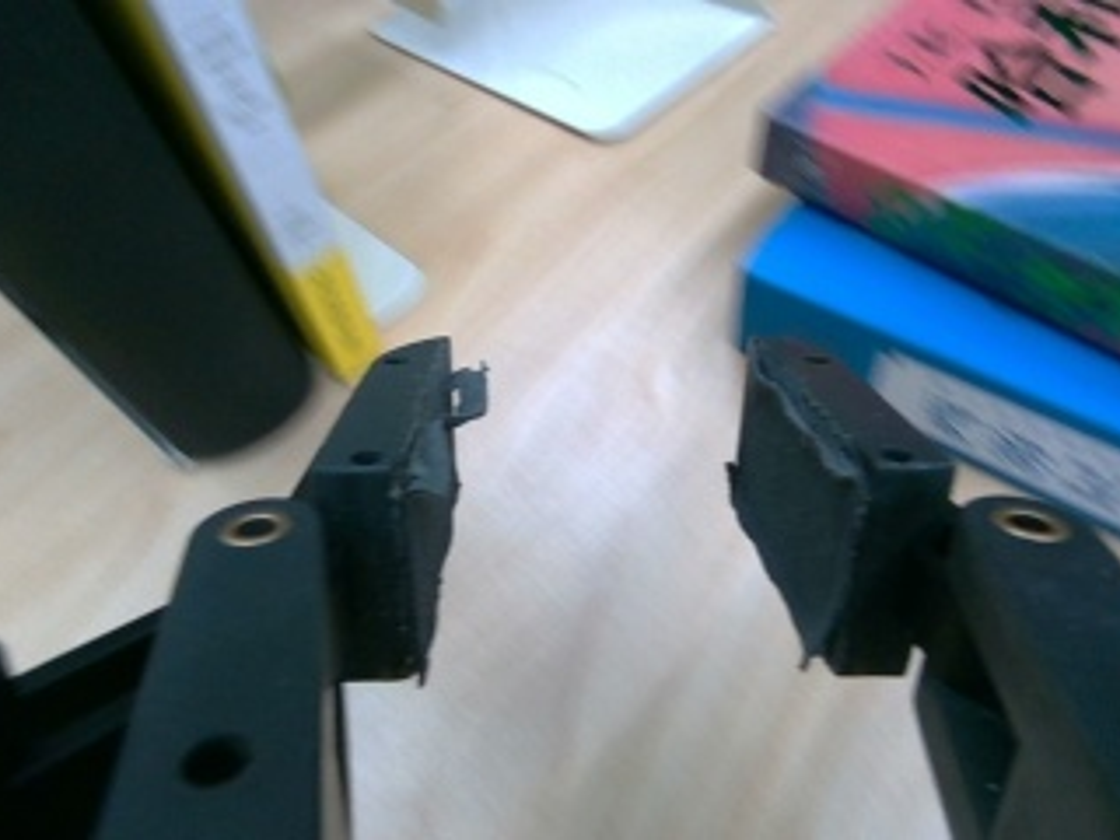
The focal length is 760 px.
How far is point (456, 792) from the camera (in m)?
0.139
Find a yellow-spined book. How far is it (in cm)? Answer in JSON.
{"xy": [197, 43], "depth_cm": 12.5}
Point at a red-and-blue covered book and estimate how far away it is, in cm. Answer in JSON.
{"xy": [1048, 138], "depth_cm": 14.5}
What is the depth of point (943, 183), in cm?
14.2
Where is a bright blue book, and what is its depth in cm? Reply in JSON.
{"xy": [1072, 425], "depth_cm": 13.4}
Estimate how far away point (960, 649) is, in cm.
7.0
